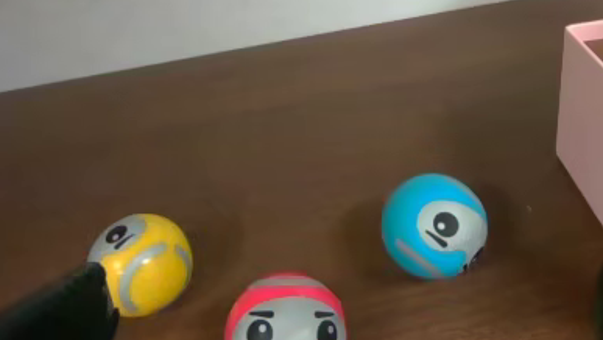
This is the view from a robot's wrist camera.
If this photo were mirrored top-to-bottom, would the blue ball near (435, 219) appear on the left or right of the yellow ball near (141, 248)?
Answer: Right
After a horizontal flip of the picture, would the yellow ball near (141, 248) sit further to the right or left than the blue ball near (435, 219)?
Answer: Right
